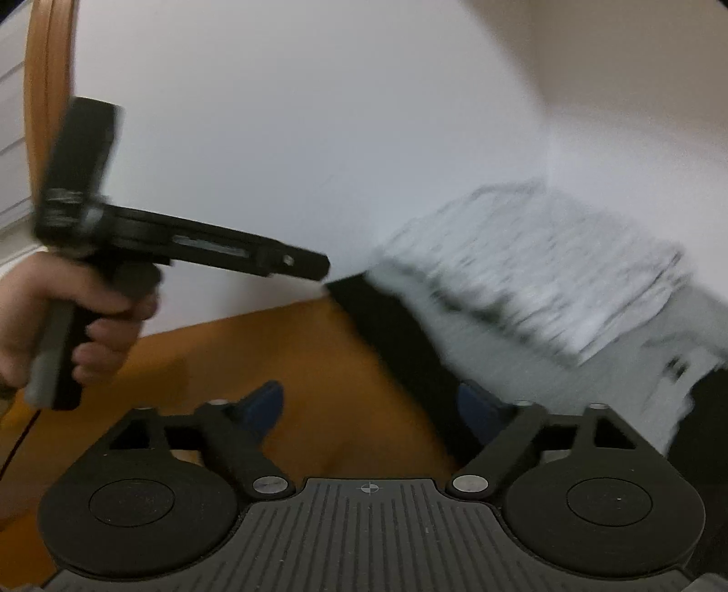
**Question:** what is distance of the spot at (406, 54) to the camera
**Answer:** 31.5 cm.

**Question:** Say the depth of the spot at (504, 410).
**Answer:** 9.7 cm.

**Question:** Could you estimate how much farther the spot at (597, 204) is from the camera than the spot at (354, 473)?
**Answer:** 17.3 cm.

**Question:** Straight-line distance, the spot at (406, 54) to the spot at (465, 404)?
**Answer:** 38.0 cm.

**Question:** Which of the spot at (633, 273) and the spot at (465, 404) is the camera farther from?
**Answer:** The spot at (633, 273).

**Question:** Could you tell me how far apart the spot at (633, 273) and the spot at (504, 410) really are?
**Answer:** 27.1 cm.

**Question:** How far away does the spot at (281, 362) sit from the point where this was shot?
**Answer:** 27.9 cm.

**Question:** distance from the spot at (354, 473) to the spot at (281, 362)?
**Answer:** 12.8 cm.

